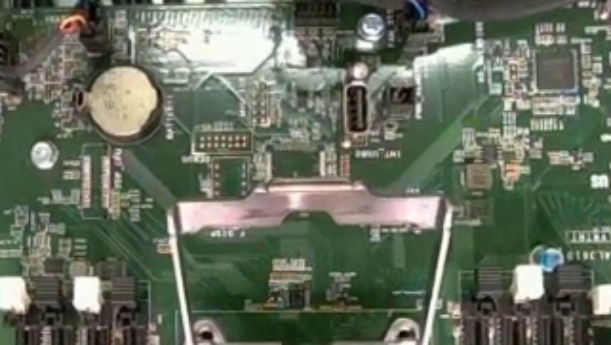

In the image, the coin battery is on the left.
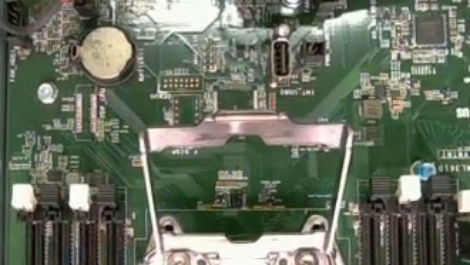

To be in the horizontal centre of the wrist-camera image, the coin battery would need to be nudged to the right.
